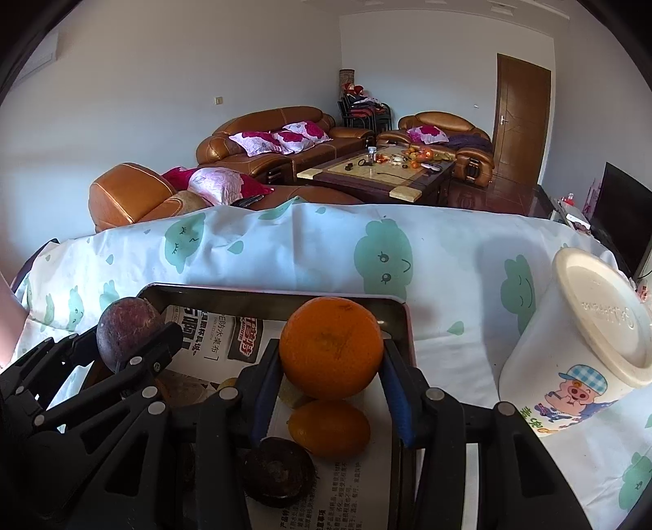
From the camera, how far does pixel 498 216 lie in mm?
197

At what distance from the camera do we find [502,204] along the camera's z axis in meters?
2.352

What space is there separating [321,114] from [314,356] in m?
3.795

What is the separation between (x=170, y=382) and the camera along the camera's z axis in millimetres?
150

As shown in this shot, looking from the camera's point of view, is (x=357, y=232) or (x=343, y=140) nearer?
(x=357, y=232)

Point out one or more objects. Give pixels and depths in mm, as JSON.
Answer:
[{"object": "tray", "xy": [401, 316], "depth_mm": 142}, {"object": "orange", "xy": [332, 347], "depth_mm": 94}]

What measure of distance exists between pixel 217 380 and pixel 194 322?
0.056 metres

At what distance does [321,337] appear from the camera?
9.6cm

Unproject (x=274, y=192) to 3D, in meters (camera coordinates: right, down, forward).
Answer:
(-0.329, -0.536, 1.431)

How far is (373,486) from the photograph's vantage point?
99 millimetres

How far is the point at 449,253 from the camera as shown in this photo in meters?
0.177

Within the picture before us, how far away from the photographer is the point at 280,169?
6.420 feet

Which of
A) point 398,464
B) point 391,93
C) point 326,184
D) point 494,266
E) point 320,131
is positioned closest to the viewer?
point 398,464

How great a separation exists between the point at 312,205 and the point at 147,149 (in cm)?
247.9

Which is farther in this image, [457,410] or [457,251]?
[457,251]

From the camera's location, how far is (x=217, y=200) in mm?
1104

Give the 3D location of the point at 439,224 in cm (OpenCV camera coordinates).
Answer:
(9.0, -4.6, 18.7)

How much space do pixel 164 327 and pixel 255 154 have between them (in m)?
2.227
